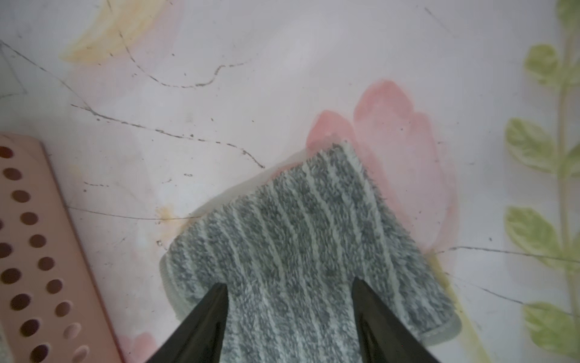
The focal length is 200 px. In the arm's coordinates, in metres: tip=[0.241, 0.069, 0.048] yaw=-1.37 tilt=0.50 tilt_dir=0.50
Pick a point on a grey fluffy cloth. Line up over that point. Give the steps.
Grey fluffy cloth: at (313, 231)
Where the gripper would land: (295, 270)
Offset right in the picture ≈ 0.011 m
Offset up in the picture ≈ 0.022 m
Picture right, in the arm's axes = (cos(yaw), sin(yaw)) = (cos(-1.37), sin(-1.37)) = (0.199, -0.980)
Picture up, in the arm's axes = (-sin(yaw), cos(yaw)) = (0.980, 0.199)
Move = offset right × picture right + offset up × picture up = 0.011 × (0.199, -0.980) + 0.022 × (0.980, 0.199) = (0.024, -0.006) m
Goal = tip + move = (0.241, 0.069) + (0.024, -0.006) = (0.265, 0.063) m
Length of the move = √(0.024² + (-0.006)²) = 0.025 m
Lined up already (within 0.02 m)? 0.025 ≥ 0.02, so no
